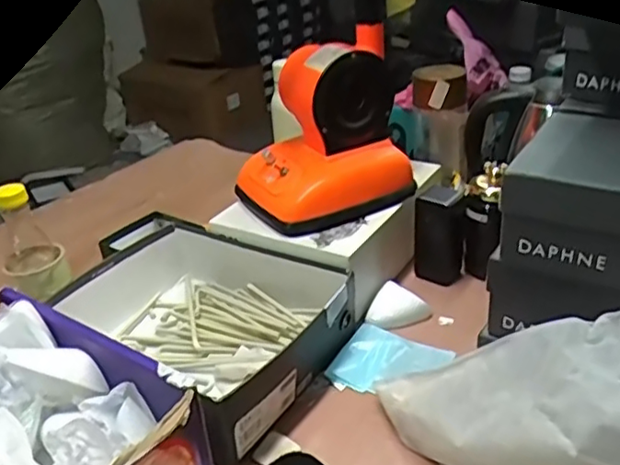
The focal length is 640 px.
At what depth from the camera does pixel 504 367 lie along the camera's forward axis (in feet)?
1.886

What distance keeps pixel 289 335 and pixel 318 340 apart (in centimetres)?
3.6

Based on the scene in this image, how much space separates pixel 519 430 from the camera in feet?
1.687

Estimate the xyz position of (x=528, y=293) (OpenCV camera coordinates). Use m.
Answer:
(0.205, 0.058, 0.598)

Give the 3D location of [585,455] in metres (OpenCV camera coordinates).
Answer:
(0.200, 0.162, 0.461)

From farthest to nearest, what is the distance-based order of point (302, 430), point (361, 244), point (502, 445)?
1. point (361, 244)
2. point (302, 430)
3. point (502, 445)

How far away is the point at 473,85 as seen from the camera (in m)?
1.011

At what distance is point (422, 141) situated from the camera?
3.394 ft

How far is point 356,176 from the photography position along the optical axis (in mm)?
838

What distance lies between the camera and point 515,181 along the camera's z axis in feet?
1.721

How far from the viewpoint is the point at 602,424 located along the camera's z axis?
44.9 cm

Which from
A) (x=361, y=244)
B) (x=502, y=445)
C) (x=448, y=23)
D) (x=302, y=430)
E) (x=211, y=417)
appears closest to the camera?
(x=502, y=445)

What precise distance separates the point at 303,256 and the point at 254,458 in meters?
0.251

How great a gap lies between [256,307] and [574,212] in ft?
1.436

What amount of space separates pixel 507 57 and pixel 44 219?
94.8 cm

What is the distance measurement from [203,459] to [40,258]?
443 millimetres

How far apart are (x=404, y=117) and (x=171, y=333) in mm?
513

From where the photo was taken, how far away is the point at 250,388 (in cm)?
63.1

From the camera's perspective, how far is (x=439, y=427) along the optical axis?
0.594 m

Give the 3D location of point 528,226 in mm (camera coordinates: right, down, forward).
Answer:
(187, -5, 544)

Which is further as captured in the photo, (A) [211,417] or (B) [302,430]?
(B) [302,430]

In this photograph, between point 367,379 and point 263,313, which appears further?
point 263,313

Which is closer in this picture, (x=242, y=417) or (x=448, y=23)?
(x=242, y=417)
